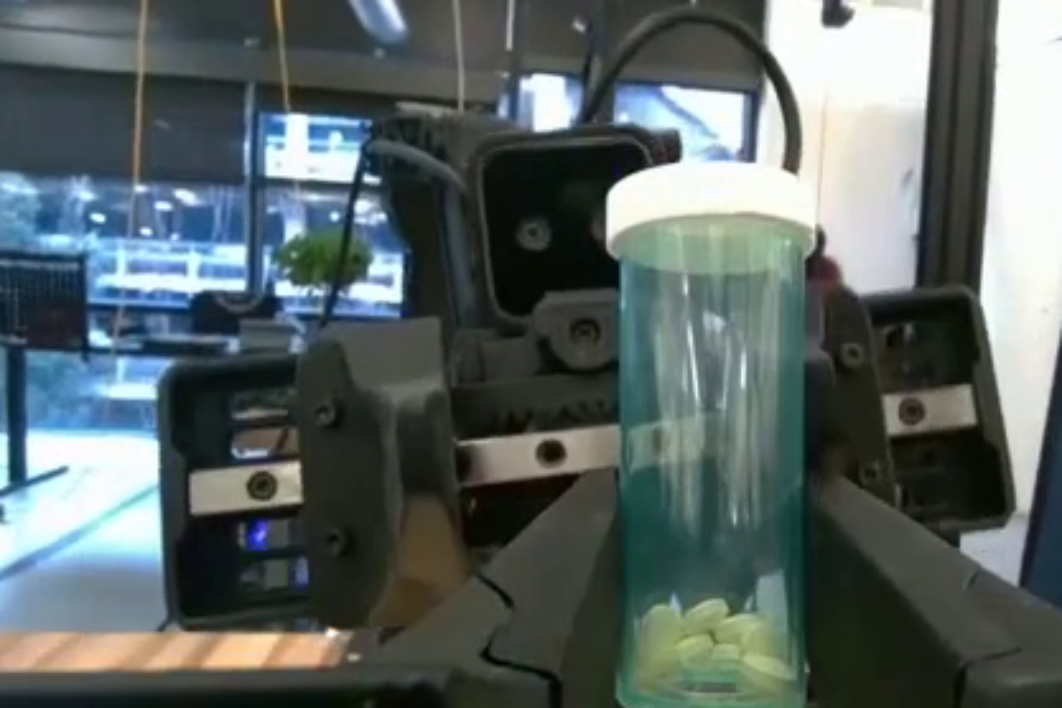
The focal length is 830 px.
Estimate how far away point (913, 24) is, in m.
3.897
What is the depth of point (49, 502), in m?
3.455
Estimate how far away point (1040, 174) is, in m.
3.650
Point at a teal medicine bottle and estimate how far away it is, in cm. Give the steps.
Location: (709, 444)
Edges: (619, 445), (802, 440)
Size in the image = sqrt((802 - 619)^2 + (445 - 440)^2) = 183 px
True size: about 2.2 cm
Distance = focal length * true size / size in the image = 830 * 2.2 / 183 = 10.0 cm
